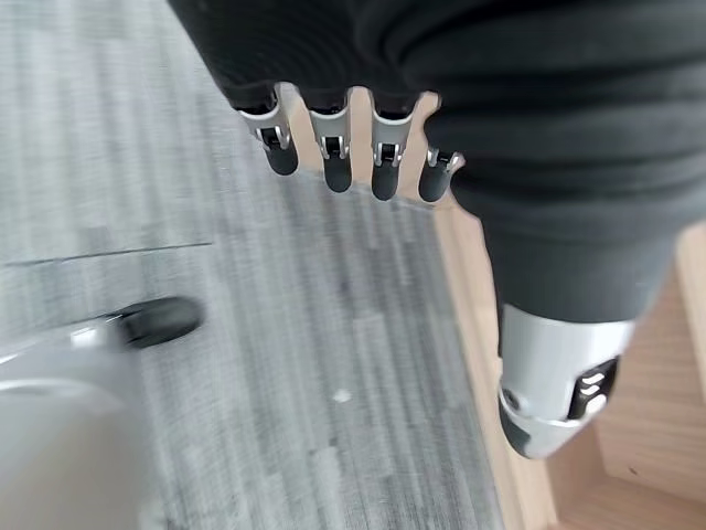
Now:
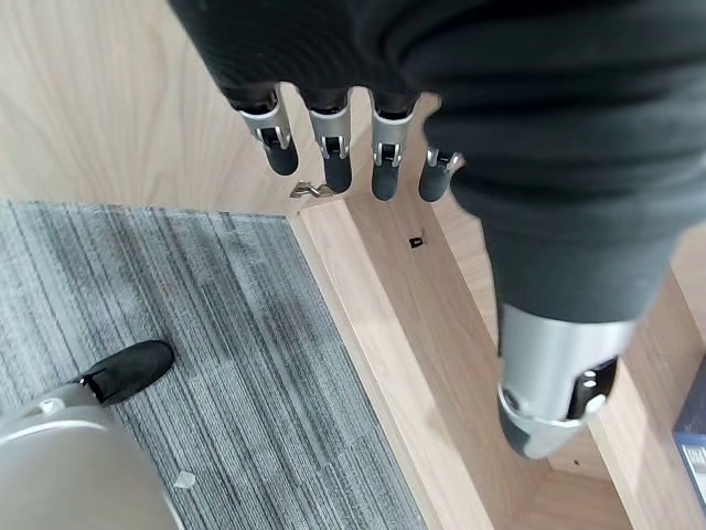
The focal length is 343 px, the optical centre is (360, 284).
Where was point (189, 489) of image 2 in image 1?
[343, 403]
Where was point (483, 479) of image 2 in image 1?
[554, 465]
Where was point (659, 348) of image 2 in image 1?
out of view
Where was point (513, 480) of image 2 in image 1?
[576, 474]
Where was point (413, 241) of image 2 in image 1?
hidden
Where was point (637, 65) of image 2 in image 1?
on the gripper
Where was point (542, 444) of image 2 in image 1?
on the gripper
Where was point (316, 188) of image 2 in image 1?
hidden
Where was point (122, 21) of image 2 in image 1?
hidden
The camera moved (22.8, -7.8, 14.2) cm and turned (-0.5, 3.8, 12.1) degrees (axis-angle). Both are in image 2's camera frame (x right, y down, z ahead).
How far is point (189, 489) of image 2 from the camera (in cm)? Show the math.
Same point in image 1: (343, 403)
Lens distortion: small
Without the rotation = (343, 403) rotated by (0.5, -3.8, -12.1) degrees = (345, 403)
Shift in x = 345 − 189 = 156 px
Pixels from centre = 345 − 360 = -15 px
Depth = (focal length × move right − pixels from centre × move ahead) ÷ shift = (343 × 22.8 − (-15) × 14.2) ÷ 156 = (7820.4 − (-213)) ÷ 156 = 8033.4 ÷ 156 = 51.5 cm
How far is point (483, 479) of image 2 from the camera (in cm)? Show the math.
Same point in image 1: (554, 465)
Lens distortion: small
Without the rotation = (554, 465) rotated by (0.5, -3.8, -12.1) degrees = (556, 414)
Shift in x = 556 − 483 = 73 px
Pixels from centre = 556 − 360 = 196 px
Depth = (focal length × move right − pixels from centre × move ahead) ÷ shift = (343 × 22.8 − 196 × 14.2) ÷ 73 = (7820.4 − 2783.2) ÷ 73 = 5037.2 ÷ 73 = 69.0 cm
